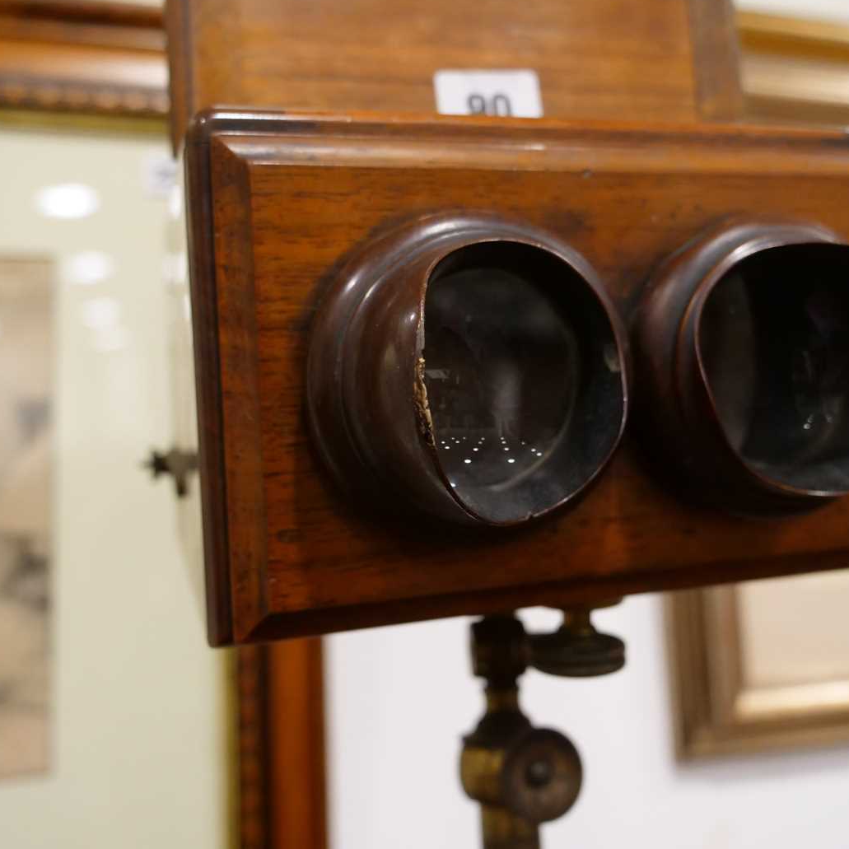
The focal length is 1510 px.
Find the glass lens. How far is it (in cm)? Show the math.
Pixel: (494, 375)
Edge pixels: (489, 266), (501, 483)
Size in the image = sqrt((501 - 489)**2 + (483 - 266)**2) = 217 px
True size ~ 4.9 cm
Distance from the camera = focal length * true size / size in the image = 1510 * 4.9 / 217 = 34.1 cm
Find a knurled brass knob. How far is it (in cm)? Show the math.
Pixel: (577, 648)
Edge pixels: (533, 646), (625, 650)
Size in the image = sqrt((625 - 533)**2 + (650 - 646)**2) = 92 px
True size ~ 2.5 cm
Distance from the camera = focal length * true size / size in the image = 1510 * 2.5 / 92 = 41.0 cm
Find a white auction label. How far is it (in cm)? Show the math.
Pixel: (488, 93)
Edge pixels: (434, 90), (540, 95)
Size in the image = sqrt((540 - 434)**2 + (95 - 90)**2) = 106 px
True size ~ 2.9 cm
Distance from the camera = focal length * true size / size in the image = 1510 * 2.9 / 106 = 41.3 cm
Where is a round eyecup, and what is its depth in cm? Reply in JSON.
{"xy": [800, 366], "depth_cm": 37.4}
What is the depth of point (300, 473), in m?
0.331
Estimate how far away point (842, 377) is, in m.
0.376
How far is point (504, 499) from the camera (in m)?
0.332
